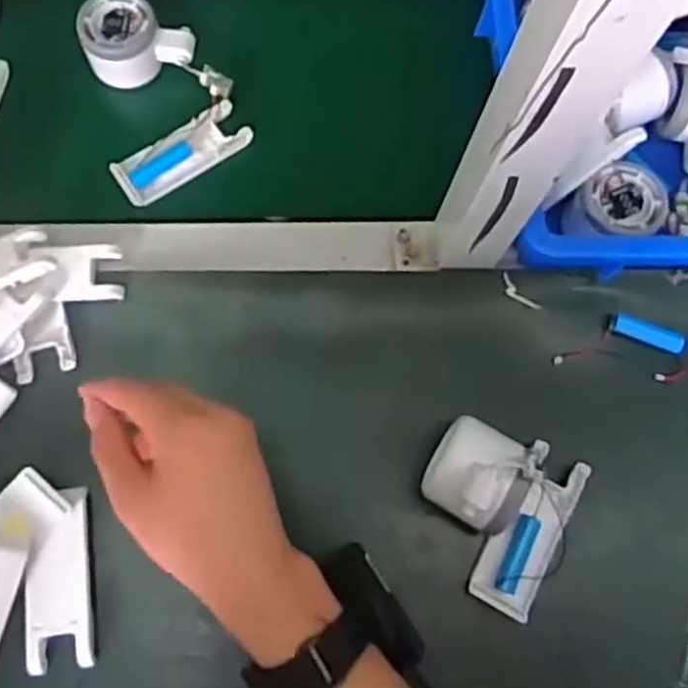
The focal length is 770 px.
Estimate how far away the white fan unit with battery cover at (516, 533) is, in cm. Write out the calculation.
Edge pixels: (544, 440), (468, 591)
Physical size ~ 10.1 cm
Apparent size = sqrt((544 - 468)**2 + (591 - 440)**2) = 169 px
Distance = focal length * physical size / apparent size = 770 * 10.1 / 169 = 46.0 cm
